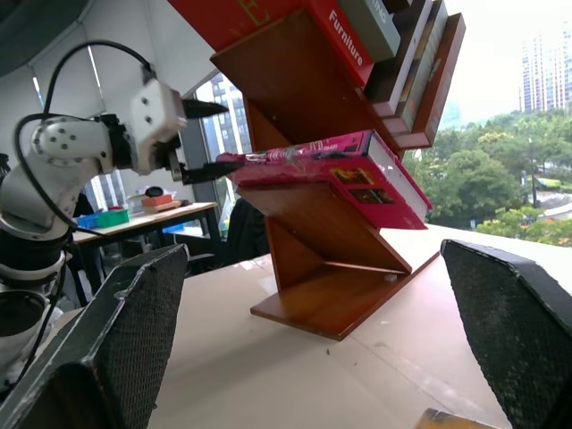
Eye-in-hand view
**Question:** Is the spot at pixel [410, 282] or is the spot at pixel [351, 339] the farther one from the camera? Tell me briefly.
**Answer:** The spot at pixel [410, 282].

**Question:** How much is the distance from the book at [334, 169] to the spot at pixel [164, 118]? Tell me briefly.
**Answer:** I get 6.7 in.

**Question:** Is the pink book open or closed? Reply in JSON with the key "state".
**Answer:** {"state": "closed"}

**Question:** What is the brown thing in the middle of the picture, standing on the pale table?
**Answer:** It is a slanted wooden bookshelf.

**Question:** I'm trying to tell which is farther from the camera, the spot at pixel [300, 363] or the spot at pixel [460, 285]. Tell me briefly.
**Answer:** The spot at pixel [300, 363], I'd say.

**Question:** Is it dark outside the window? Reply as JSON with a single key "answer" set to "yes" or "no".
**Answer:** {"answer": "no"}

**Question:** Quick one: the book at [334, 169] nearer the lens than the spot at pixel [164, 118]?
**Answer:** No.

